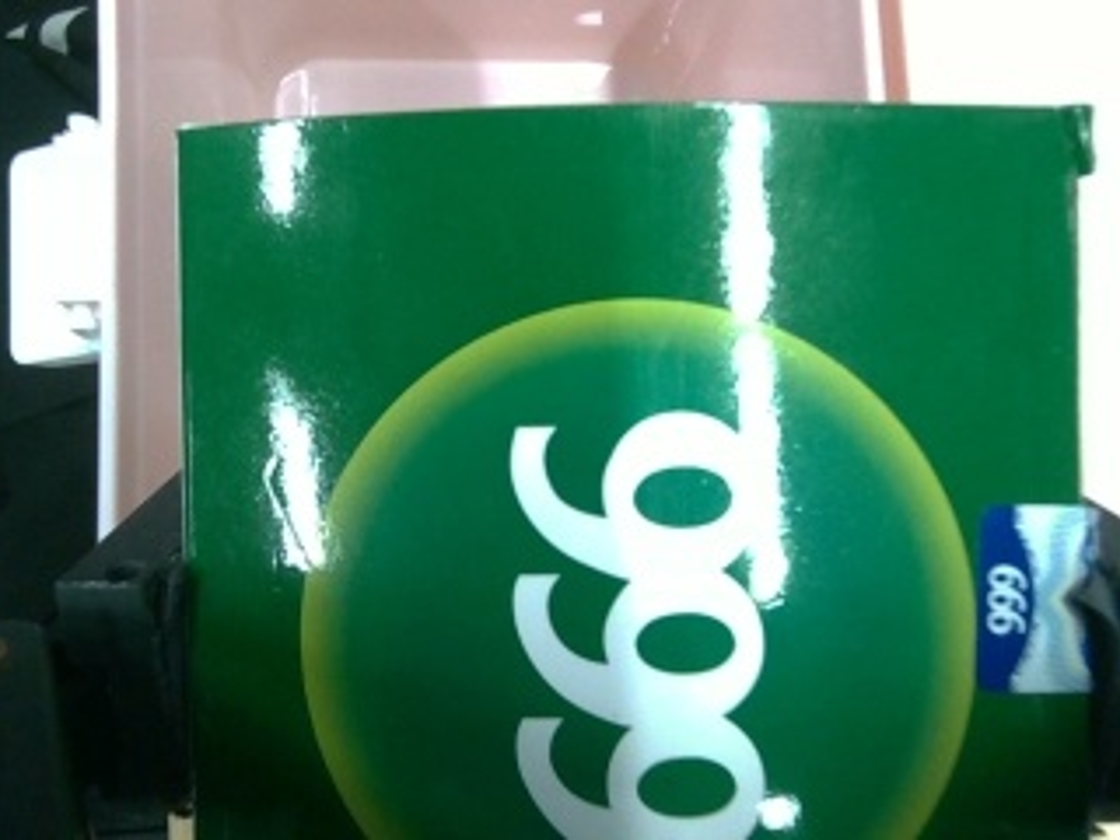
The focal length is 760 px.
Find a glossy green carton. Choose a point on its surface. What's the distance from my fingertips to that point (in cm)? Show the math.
Where the fingertips would meet: pixel (587, 463), depth ≈ 11.2 cm
Glossy green carton: pixel (635, 442), depth ≈ 6.5 cm
Forward = object depth - fingertip depth = 6.5 - 11.2 = -4.7 cm
Right of the fingertips ≈ 0.0 cm
Down from the fingertips ≈ -0.5 cm
Total distance = sqrt(forward^2 + right^2 + down^2) = sqrt((-4.7)^2 + 0.0^2 + (-0.5)^2) = 4.7 cm
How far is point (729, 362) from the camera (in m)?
0.065
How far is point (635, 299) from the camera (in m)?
0.064
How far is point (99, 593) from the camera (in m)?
0.065
